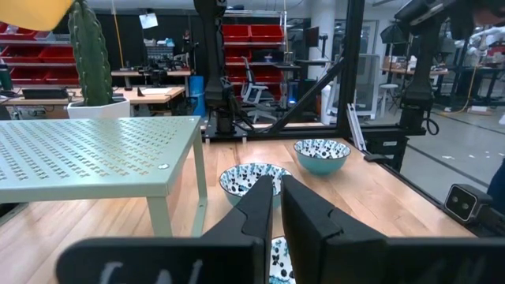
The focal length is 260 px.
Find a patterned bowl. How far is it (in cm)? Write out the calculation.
Location: (323, 162)
Endpoints: (297, 157), (346, 157)
Span in the image = 346 − 297 = 49 px
Actual span ≈ 9.5 cm
Distance from the camera = focal length × actual span / span in the image = 260 × 9.5 / 49 = 50.4 cm
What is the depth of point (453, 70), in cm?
383.5
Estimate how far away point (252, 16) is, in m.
4.458
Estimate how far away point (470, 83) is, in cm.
384.7
